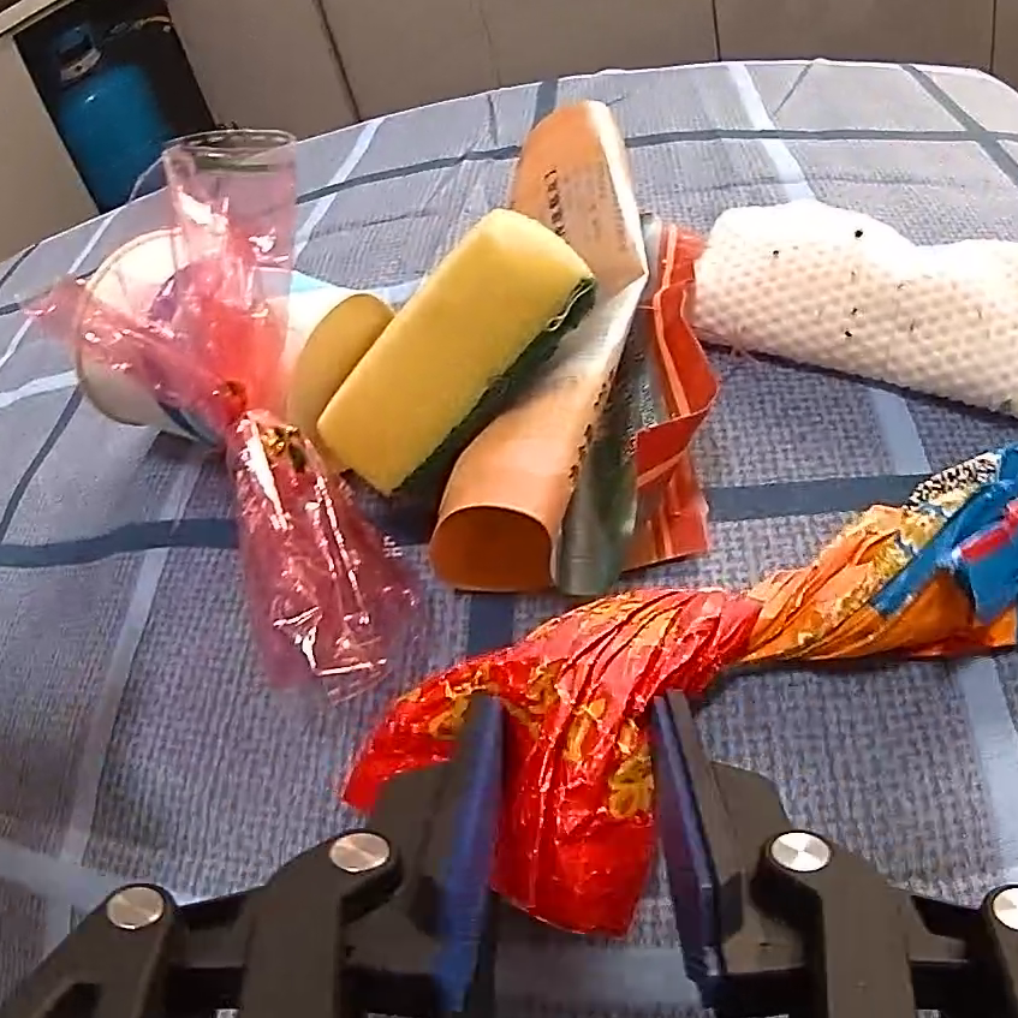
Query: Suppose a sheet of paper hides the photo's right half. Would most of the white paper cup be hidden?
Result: no
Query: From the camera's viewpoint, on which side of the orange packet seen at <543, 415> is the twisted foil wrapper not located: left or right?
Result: left
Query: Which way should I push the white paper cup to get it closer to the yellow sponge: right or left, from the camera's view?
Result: right
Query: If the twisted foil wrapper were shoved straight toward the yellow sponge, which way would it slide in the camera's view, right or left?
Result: left
